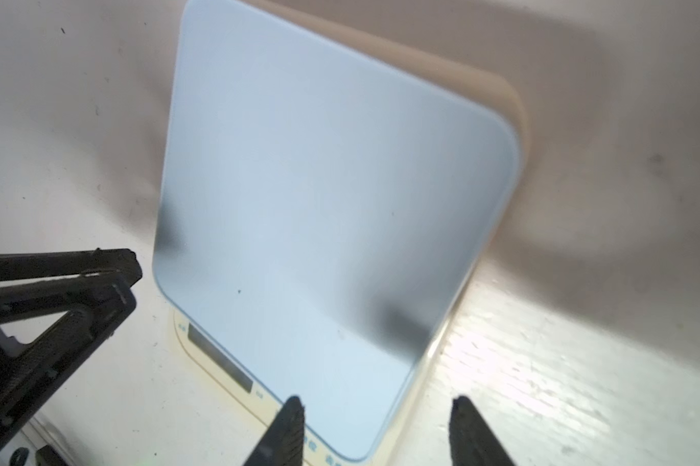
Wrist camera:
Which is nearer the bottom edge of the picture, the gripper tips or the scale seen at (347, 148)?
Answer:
The gripper tips are nearer the bottom of the picture than the scale seen at (347, 148).
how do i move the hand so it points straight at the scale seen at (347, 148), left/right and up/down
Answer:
Shift it 0.4 inches left and 2.3 inches up.
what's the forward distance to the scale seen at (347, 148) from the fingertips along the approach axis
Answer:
1.5 inches in the pointing direction.
